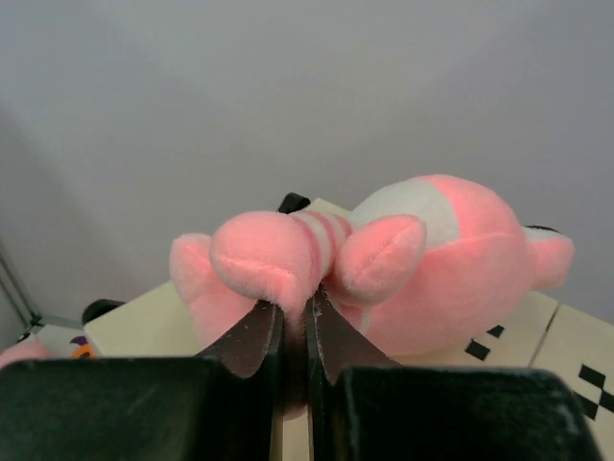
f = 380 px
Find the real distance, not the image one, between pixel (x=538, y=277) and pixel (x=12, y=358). 789 mm
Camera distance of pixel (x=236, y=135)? 524 mm
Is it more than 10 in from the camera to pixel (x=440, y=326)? No
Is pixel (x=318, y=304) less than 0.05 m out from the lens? No
